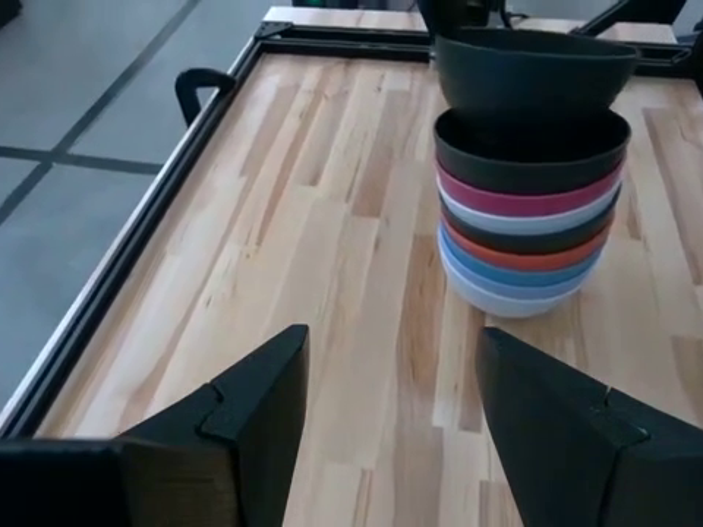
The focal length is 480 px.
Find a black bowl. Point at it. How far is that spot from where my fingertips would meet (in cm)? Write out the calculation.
Where the fingertips would meet: pixel (401, 350), depth ≈ 11.0 cm
Black bowl: pixel (532, 160), depth ≈ 35.2 cm
Forward = object depth - fingertip depth = 35.2 - 11.0 = 24.2 cm
Right of the fingertips ≈ 12.0 cm
Down from the fingertips ≈ -9.9 cm
Total distance = √(forward² + right² + down²) = √(24.2² + 12.0² + (-9.9)²) = 28.8 cm
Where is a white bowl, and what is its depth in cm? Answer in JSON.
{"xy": [532, 226], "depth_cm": 35.4}
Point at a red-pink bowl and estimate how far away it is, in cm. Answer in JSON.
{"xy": [495, 204], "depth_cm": 35.3}
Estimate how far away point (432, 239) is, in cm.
56.8
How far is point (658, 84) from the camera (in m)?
0.757
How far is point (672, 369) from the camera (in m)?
0.453
